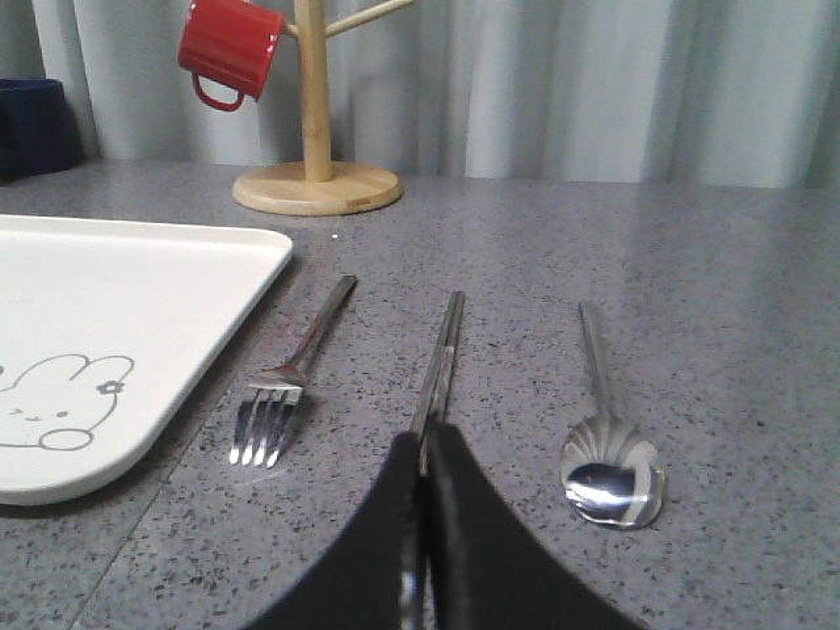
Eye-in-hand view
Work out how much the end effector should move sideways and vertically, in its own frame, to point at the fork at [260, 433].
2.7 inches to the left; 2.9 inches down
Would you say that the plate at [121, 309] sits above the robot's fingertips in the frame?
yes
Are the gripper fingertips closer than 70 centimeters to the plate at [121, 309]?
yes
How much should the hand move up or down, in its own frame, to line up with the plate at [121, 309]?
2.4 inches down
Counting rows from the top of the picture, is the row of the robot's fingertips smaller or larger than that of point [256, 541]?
smaller
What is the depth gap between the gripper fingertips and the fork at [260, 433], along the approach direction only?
5.1 inches
